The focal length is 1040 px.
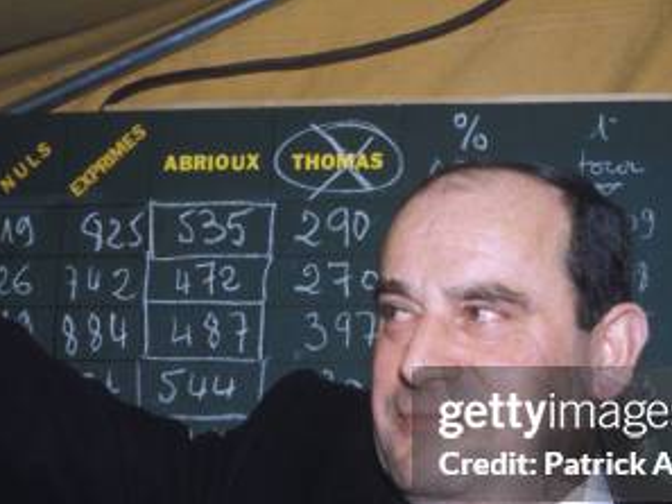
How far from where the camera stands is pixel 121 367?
221 centimetres

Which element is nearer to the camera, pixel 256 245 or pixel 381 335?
pixel 381 335

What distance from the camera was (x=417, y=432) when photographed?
1.23 meters

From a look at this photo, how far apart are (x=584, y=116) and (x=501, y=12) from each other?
1.20ft

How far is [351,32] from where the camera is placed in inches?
96.2

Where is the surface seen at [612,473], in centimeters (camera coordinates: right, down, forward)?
(40, 32, 154)

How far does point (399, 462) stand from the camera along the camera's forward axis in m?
1.27

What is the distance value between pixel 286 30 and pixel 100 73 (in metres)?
0.45

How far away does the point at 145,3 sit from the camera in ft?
7.75

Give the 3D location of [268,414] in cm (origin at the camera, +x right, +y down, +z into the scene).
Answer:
(-10, 23, 149)

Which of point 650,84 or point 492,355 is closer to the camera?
point 492,355

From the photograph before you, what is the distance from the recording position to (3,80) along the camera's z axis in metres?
2.46

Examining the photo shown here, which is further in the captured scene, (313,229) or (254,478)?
(313,229)

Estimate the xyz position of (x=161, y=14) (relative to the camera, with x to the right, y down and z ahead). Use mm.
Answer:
(-405, -550, 2419)

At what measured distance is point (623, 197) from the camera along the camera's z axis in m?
2.15

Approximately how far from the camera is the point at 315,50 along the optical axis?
2.44m

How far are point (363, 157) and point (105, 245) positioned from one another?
0.59m

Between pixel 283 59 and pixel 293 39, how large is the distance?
6 centimetres

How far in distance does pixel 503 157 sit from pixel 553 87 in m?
0.26

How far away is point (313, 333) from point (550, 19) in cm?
89

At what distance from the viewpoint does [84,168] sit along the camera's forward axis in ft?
7.47
